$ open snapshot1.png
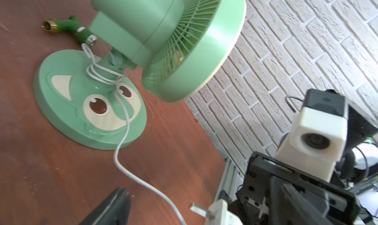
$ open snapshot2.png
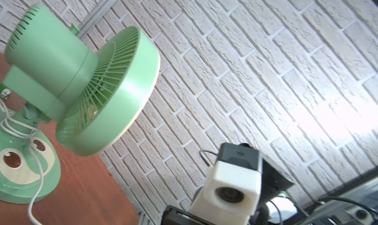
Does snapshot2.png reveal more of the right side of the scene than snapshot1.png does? yes
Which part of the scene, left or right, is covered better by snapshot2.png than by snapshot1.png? right
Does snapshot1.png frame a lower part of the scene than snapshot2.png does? yes
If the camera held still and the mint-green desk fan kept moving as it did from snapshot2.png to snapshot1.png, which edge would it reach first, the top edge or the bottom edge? the top edge
